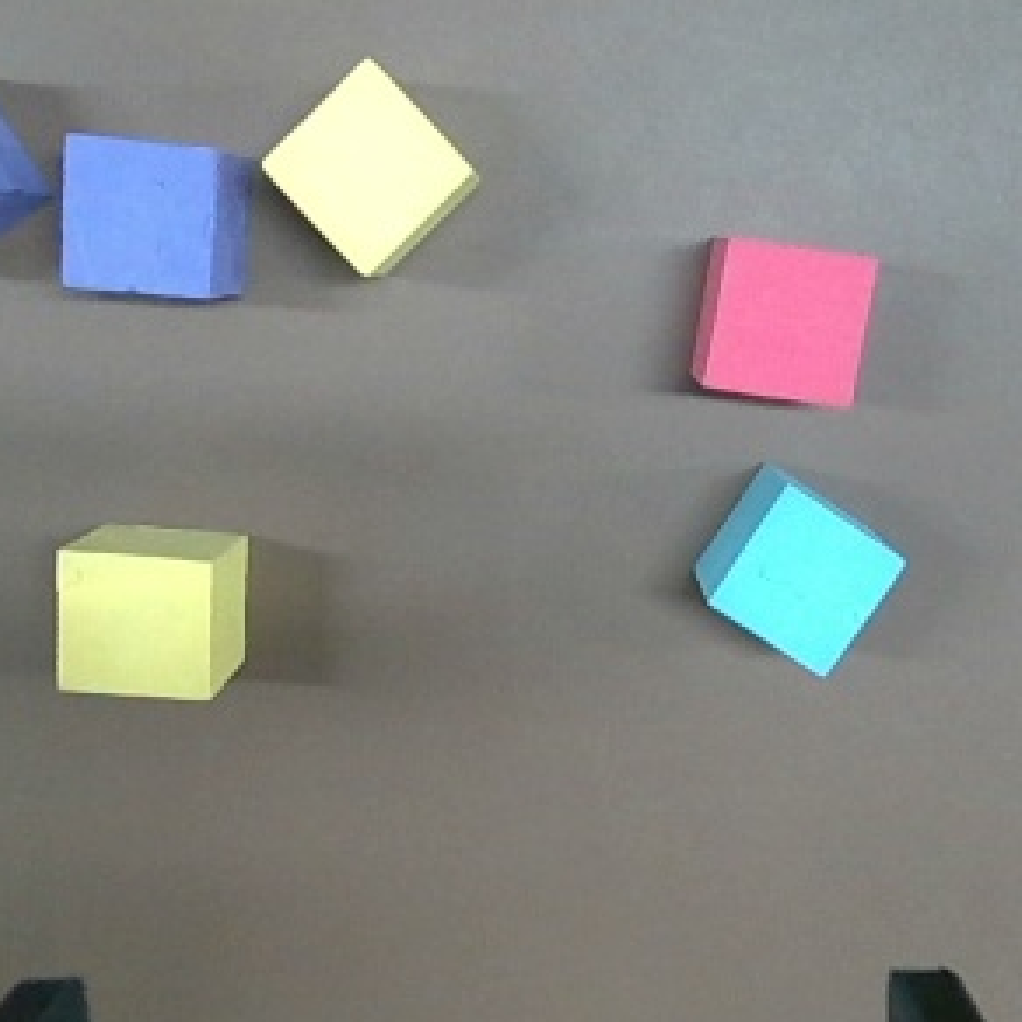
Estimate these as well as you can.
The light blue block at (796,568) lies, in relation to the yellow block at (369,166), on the right side of it in the image.
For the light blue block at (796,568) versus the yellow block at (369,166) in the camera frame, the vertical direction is down.
